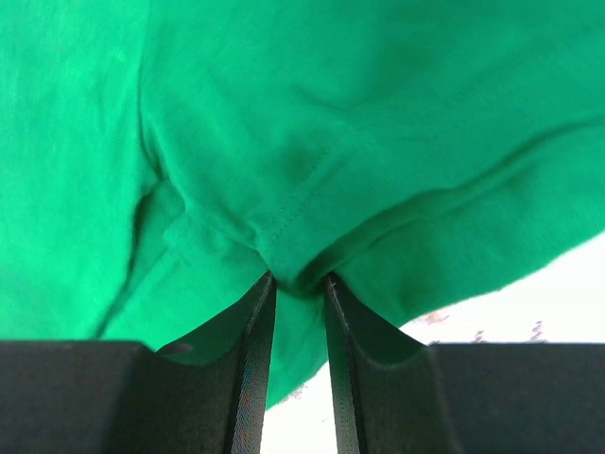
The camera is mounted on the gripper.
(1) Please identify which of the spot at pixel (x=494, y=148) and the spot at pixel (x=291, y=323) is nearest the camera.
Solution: the spot at pixel (x=494, y=148)
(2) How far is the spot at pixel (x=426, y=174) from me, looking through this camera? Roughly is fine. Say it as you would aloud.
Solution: one hundred twelve millimetres
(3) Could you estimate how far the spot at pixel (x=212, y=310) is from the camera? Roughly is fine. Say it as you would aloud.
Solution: one hundred sixty-four millimetres
